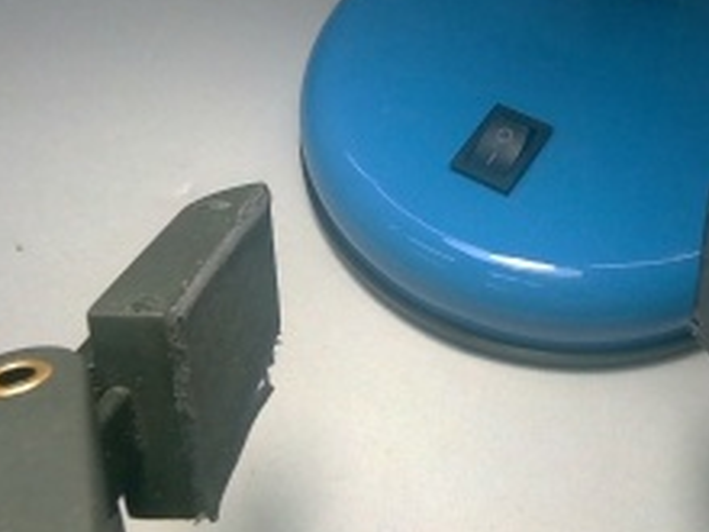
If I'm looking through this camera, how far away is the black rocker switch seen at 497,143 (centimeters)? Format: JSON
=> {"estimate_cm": 15.7}
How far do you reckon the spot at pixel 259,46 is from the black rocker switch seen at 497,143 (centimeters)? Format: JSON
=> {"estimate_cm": 10.1}
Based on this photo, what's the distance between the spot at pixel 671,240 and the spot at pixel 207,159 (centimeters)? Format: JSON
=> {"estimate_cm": 12.8}
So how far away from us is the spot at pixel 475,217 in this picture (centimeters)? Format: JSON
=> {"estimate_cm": 15.1}
